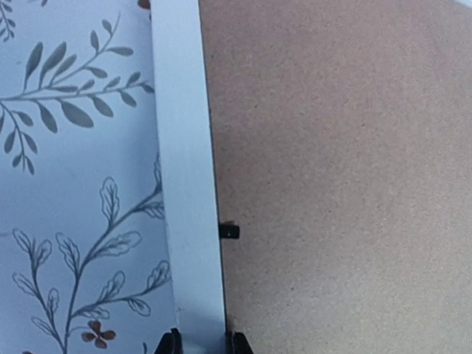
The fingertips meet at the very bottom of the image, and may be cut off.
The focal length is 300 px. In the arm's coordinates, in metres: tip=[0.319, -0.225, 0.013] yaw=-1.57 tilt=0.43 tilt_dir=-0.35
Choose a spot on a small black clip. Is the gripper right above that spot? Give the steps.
Small black clip: at (229, 231)
Spot straight below the gripper: (200, 335)
Error right in the image: about 0.010 m
Error up in the image: about 0.039 m
Image right, in the arm's axes = (cos(yaw), sin(yaw)) = (cos(-1.57), sin(-1.57)) = (0.001, -1.000)
Image up, in the arm's axes = (-sin(yaw), cos(yaw)) = (1.000, 0.001)
Move = error right * image right + error up * image up = 0.010 * (0.001, -1.000) + 0.039 * (1.000, 0.001) = (0.039, -0.010) m
New position = tip + move = (0.319, -0.225) + (0.039, -0.010) = (0.358, -0.235) m
Length of the move = sqrt(0.039^2 + (-0.010)^2) = 0.040 m
Lined up (within 0.02 m)? 0.040 >= 0.02, so no
